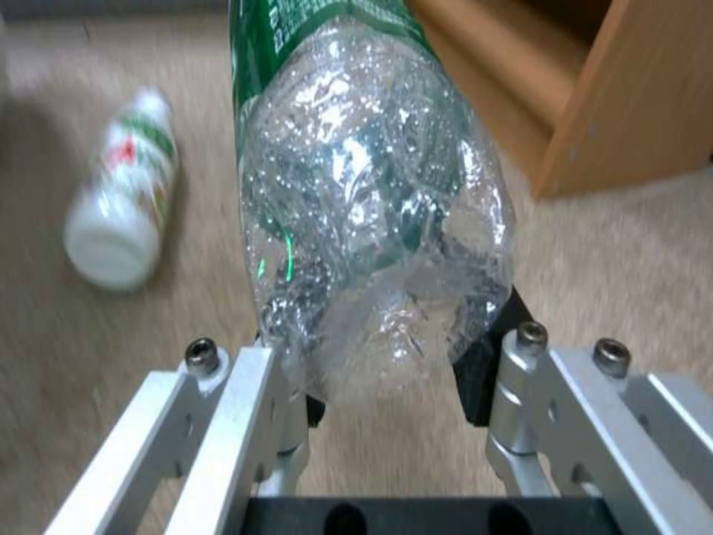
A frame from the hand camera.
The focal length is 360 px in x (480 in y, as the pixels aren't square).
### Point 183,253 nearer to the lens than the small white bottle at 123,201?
Nope

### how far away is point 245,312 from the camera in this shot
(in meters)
0.24 meters

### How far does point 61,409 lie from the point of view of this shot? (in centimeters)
19 centimeters

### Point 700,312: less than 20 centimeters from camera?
Nope

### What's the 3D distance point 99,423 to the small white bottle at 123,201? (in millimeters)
98 millimeters

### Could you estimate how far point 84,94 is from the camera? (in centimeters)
35 centimeters

